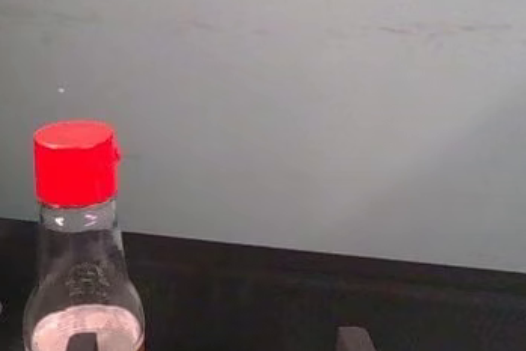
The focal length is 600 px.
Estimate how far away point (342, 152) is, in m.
0.760
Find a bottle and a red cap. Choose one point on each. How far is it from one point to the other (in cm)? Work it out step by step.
Bottle: pixel (85, 294), depth: about 21.7 cm
Red cap: pixel (76, 151), depth: about 19.6 cm
Offset in the image plane: about 5.3 cm
Depth offset = 21.7 - 19.6 = 2.1 cm
Straight-line distance = sqrt(offset in the image plane^2 + depth offset^2) = sqrt(5.3^2 + 2.1^2) = 5.7 cm
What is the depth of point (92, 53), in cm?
78.5
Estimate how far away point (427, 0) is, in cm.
68.3
